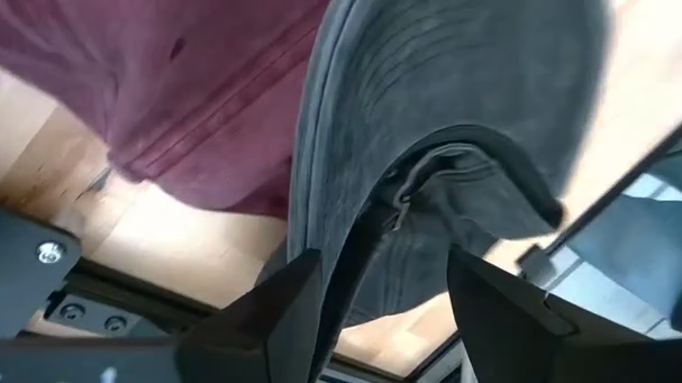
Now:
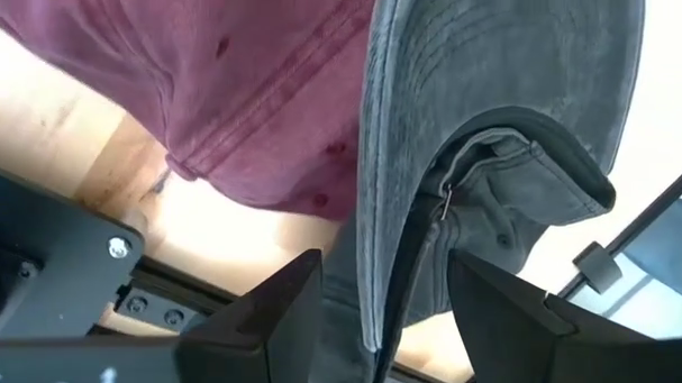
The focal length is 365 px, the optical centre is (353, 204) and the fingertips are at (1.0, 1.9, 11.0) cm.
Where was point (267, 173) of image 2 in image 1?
[222, 178]
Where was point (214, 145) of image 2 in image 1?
[163, 149]
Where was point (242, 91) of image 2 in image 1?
[197, 93]
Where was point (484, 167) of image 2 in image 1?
[444, 178]
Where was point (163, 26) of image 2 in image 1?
[107, 24]
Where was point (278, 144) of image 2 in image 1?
[235, 149]
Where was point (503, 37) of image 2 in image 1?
[470, 57]
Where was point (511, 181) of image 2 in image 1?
[469, 194]
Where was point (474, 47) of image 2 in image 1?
[438, 65]
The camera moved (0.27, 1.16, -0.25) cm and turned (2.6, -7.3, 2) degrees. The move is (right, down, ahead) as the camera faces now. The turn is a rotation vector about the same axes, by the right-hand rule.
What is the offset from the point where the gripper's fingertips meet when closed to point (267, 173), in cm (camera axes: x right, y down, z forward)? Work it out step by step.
Match in image 1: (222, 178)
Lens distortion: small
Corrected for the turn = (222, 178) rotated by (-2.6, 7.3, -2) degrees = (272, 199)
Shift in y = 199 − 173 = 26 px
Pixels from centre = 199 − 204 = -5 px
Depth = (focal length × move down − pixels from centre × move ahead) ÷ shift = (365 × 1.16 − (-5) × (-0.25)) ÷ 26 = (423.4 − 1.25) ÷ 26 = 422.15 ÷ 26 = 16.2 cm
Right of the camera = (x − centre x) × depth ÷ focal length = (267 − 353) × 16.2 ÷ 365 = -3.8 cm
Down from the camera = (y − centre y) × depth ÷ focal length = (173 − 204) × 16.2 ÷ 365 = -1.4 cm
Offset = (right, down, depth) − fingertips = (-3.8, -1.4, 16.2) − (1.0, 1.9, 11.0) = (-4.8, -3.3, 5.2) cm
If I closed now, would that point be between the fingertips? no
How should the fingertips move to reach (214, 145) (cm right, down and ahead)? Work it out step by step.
Match in image 1: (163, 149)
Lens distortion: small
Corrected for the turn = (163, 149) rotated by (-2.6, 7.3, -2) degrees = (218, 174)
Shift in y = 174 − 145 = 29 px
Pixels from centre = 174 − 204 = -30 px
Depth = (focal length × move down − pixels from centre × move ahead) ÷ shift = (365 × 1.16 − (-30) × (-0.25)) ÷ 29 = (423.4 − 7.5) ÷ 29 = 415.9 ÷ 29 = 14.3 cm
Right of the camera = (x − centre x) × depth ÷ focal length = (214 − 353) × 14.3 ÷ 365 = -5.4 cm
Down from the camera = (y − centre y) × depth ÷ focal length = (145 − 204) × 14.3 ÷ 365 = -2.3 cm
Offset = (right, down, depth) − fingertips = (-5.4, -2.3, 14.3) − (1.0, 1.9, 11.0) = (-6.4, -4.2, 3.3) cm
If I closed now, would that point be between the fingertips? no
